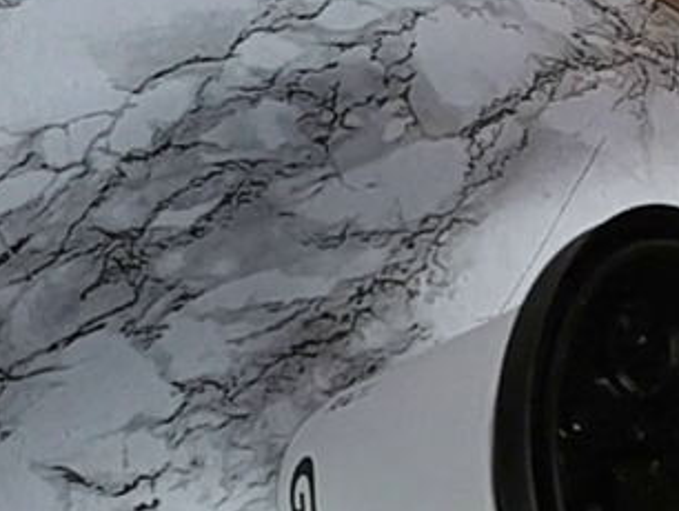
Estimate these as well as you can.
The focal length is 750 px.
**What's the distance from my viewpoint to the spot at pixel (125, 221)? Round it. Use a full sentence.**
The distance between the lens and the spot at pixel (125, 221) is 20 centimeters.

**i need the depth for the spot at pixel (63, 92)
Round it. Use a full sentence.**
From the lens, the spot at pixel (63, 92) is about 20 centimeters away.

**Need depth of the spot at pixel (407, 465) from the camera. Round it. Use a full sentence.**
The camera sees the spot at pixel (407, 465) at a depth of 13 centimeters.

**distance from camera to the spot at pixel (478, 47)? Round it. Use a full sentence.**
From the lens, the spot at pixel (478, 47) is about 29 centimeters away.

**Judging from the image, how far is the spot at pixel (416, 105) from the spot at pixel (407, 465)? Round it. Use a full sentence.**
A string stretched from the spot at pixel (416, 105) to the spot at pixel (407, 465) would measure 16 centimeters.

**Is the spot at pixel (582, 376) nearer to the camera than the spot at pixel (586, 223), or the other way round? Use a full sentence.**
Of the spot at pixel (586, 223) and the spot at pixel (582, 376), the camera is closer to the spot at pixel (582, 376).

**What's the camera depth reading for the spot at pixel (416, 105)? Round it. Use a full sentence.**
Relative to the camera, the spot at pixel (416, 105) sits at a depth of 27 centimeters.

